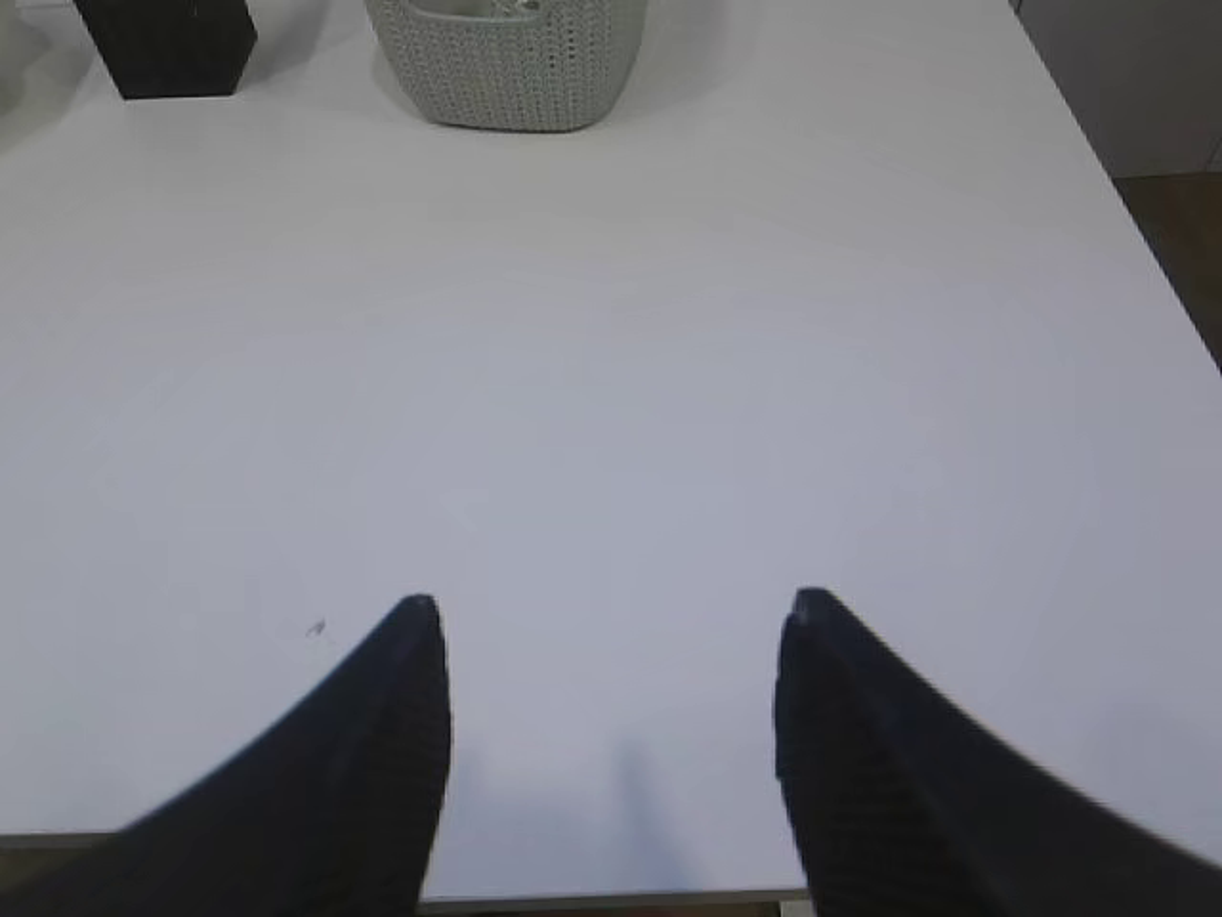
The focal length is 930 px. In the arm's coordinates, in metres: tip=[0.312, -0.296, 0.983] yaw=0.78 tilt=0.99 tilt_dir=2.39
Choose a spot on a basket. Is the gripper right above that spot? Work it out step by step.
Basket: at (506, 58)
Where the gripper would land: (627, 859)
Error right in the picture ≈ -0.056 m
Error up in the picture ≈ 0.391 m
Picture right, in the arm's axes = (cos(yaw), sin(yaw)) = (cos(0.78), sin(0.78)) = (0.711, 0.703)
Picture up, in the arm's axes = (-sin(yaw), cos(yaw)) = (-0.703, 0.711)
Move = error right * picture right + error up * picture up = -0.056 * (0.711, 0.703) + 0.391 * (-0.703, 0.711) = (-0.315, 0.239) m
Goal = tip + move = (0.312, -0.296) + (-0.315, 0.239) = (-0.003, -0.057) m
Length of the move = sqrt((-0.315)^2 + 0.239^2) = 0.395 m
Lined up (within 0.02 m)? 0.395 >= 0.02, so no
